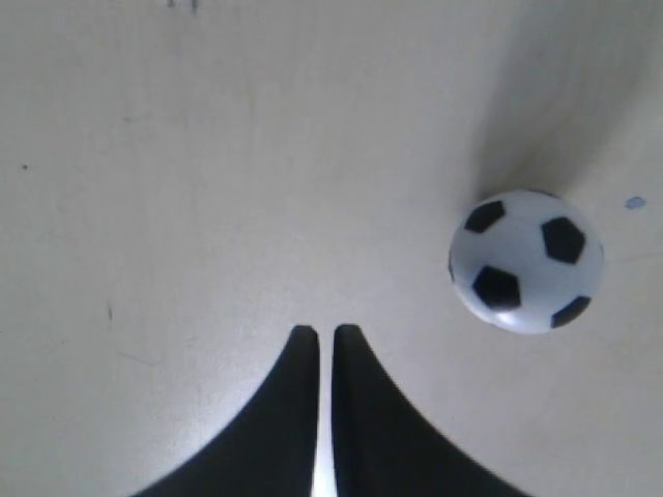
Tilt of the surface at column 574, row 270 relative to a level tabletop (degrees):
39
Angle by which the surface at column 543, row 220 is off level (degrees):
72
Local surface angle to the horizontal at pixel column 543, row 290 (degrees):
19
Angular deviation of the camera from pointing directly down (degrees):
40
